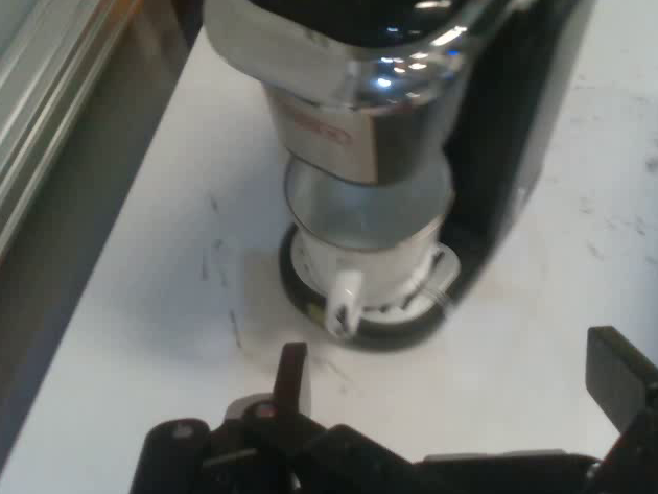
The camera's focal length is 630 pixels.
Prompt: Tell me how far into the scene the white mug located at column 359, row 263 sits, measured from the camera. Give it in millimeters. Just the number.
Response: 314

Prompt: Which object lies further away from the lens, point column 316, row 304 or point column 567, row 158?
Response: point column 567, row 158

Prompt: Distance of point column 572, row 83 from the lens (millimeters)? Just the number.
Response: 475

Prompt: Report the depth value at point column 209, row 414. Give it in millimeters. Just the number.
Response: 363

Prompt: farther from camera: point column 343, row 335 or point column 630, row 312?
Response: point column 630, row 312

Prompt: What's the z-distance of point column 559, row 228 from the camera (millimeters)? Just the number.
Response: 414

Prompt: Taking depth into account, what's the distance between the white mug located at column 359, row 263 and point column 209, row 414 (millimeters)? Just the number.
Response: 130

